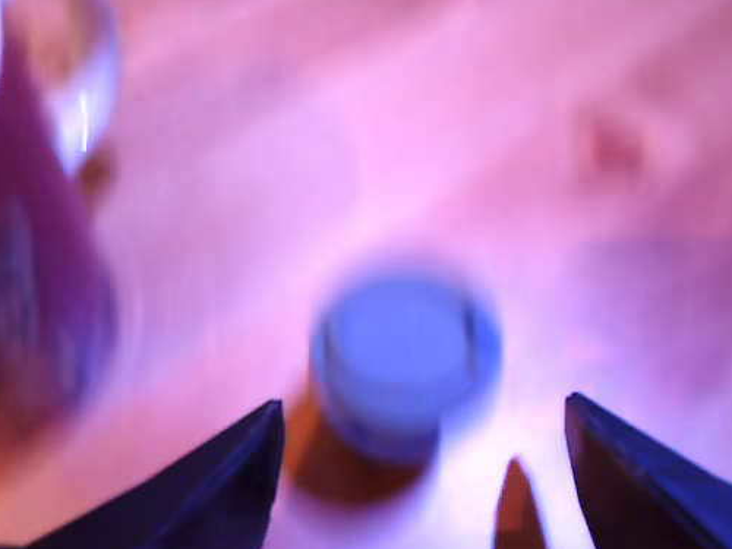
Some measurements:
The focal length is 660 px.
the surface at (x=671, y=287) distance from viewpoint: 178 mm
the surface at (x=177, y=437) distance from viewpoint: 155 mm
the surface at (x=587, y=226) distance from viewpoint: 188 mm
the surface at (x=372, y=394) distance from viewpoint: 123 mm
the surface at (x=505, y=319) distance from viewpoint: 172 mm
the surface at (x=215, y=10) distance from viewpoint: 231 mm
camera depth of the surface at (x=400, y=381): 125 mm
